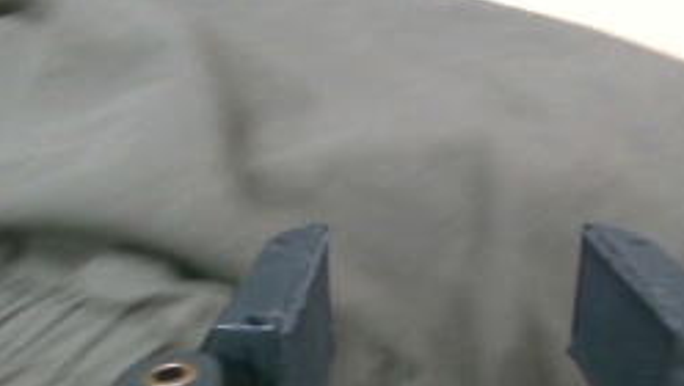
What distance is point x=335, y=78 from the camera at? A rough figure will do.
It's roughly 0.20 meters from the lens.
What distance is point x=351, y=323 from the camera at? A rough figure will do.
It's roughly 0.13 meters from the lens.
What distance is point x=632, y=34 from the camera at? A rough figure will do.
It's roughly 0.25 meters from the lens.
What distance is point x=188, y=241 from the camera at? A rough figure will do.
It's roughly 0.17 meters from the lens.
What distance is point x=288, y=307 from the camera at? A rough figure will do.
It's roughly 0.07 meters from the lens.
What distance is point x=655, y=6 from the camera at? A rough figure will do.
It's roughly 0.26 meters from the lens.
